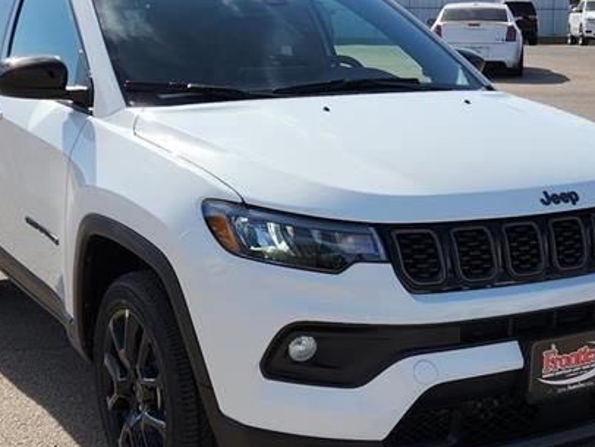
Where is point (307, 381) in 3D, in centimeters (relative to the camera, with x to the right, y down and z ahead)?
(3, 44, 269)

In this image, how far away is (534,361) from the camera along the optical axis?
9.12ft

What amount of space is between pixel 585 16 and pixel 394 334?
39191 millimetres

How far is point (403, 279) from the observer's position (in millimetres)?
2668

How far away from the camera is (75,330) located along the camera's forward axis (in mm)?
3689

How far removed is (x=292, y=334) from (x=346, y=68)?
1.76m

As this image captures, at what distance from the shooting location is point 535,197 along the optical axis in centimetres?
286

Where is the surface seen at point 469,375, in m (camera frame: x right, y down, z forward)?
(0.47, 0.42, 2.68)

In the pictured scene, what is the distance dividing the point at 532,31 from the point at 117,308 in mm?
35542

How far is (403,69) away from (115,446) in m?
1.99

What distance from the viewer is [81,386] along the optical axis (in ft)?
14.6

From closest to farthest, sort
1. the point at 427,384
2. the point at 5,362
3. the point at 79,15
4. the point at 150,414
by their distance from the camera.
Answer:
the point at 427,384, the point at 150,414, the point at 79,15, the point at 5,362

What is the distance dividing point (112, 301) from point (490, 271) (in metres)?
1.30

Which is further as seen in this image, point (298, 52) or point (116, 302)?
point (298, 52)

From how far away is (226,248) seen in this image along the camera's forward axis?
8.98ft

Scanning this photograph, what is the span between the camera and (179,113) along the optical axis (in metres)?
3.37

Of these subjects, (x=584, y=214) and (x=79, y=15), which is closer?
(x=584, y=214)

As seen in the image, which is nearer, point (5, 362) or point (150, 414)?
point (150, 414)

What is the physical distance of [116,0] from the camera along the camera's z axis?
389 centimetres

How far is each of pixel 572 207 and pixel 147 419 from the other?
4.99 ft

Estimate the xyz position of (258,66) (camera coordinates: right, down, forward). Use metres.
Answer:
(-0.15, -0.62, 3.88)

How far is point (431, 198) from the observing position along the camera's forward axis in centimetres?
273

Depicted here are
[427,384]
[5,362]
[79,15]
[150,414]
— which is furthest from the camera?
[5,362]
